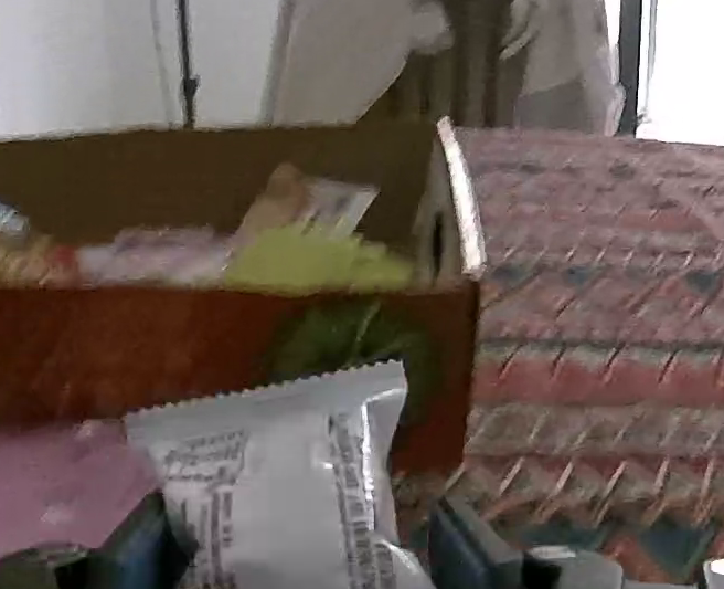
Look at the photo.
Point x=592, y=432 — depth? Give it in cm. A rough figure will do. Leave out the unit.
30

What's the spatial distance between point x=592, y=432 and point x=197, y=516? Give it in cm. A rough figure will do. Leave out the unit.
20

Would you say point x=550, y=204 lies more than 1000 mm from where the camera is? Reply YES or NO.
NO

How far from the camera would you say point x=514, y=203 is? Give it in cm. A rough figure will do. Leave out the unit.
54

